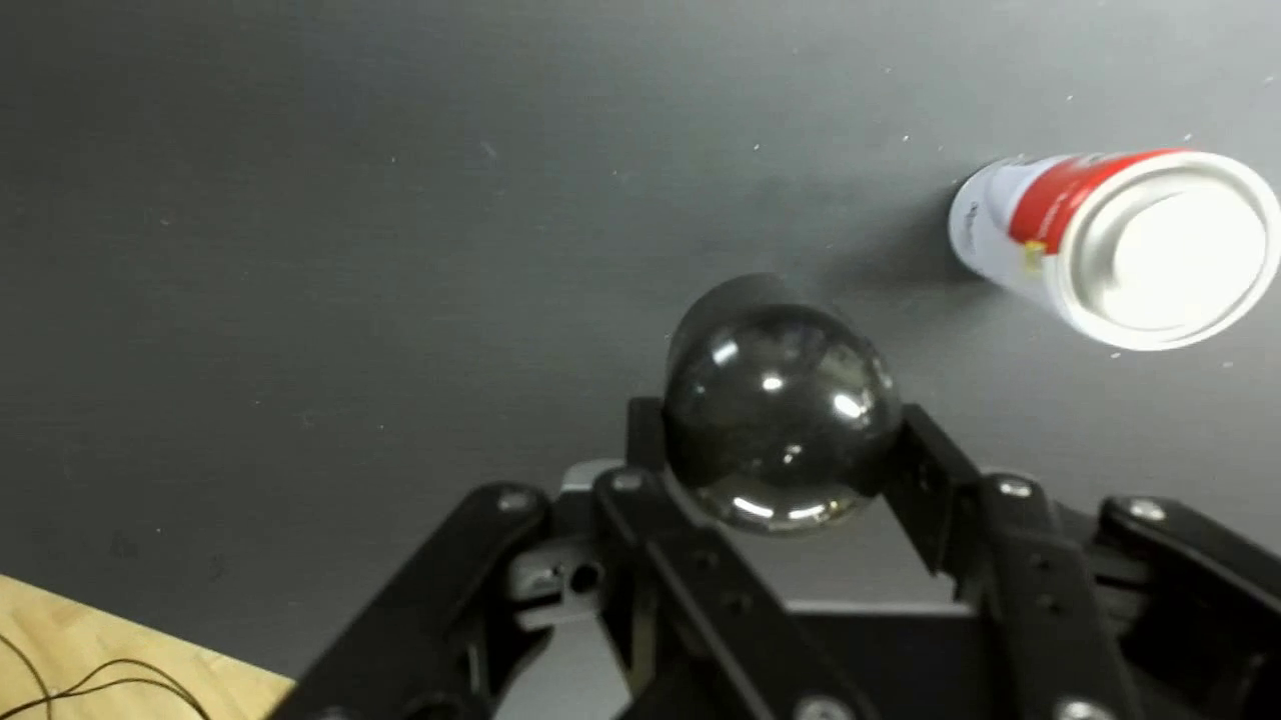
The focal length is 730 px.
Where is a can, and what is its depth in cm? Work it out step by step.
Location: (1127, 236)
Edge pixels: (1111, 154), (1122, 347)
Span in the image = √((1122 - 1111)² + (347 - 154)²) = 193 px
True span ≈ 5.3 cm
Distance from the camera = focal length × true span / span in the image = 730 × 5.3 / 193 = 20.0 cm
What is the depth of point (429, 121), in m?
0.365
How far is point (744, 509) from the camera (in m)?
0.152
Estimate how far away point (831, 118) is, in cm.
33.2
